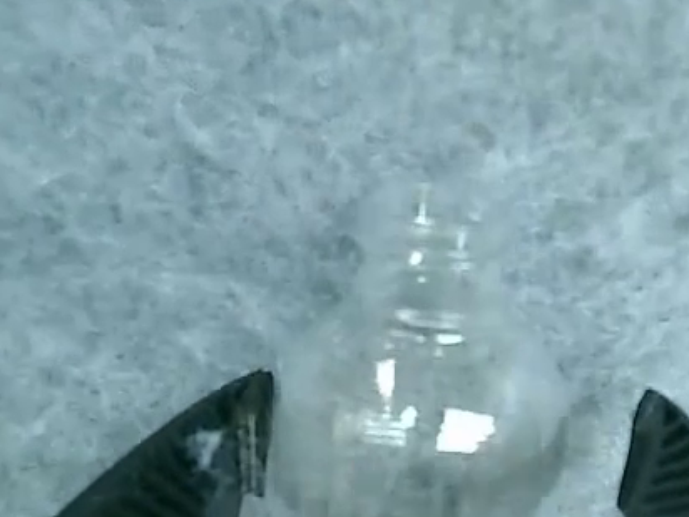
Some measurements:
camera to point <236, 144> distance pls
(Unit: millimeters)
approximately 111 mm
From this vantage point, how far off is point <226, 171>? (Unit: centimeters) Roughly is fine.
approximately 11 cm
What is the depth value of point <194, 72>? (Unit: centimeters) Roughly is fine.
approximately 11 cm
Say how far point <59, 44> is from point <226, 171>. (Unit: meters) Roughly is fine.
approximately 0.03 m
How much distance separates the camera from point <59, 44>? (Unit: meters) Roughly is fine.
approximately 0.11 m
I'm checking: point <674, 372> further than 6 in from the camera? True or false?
false
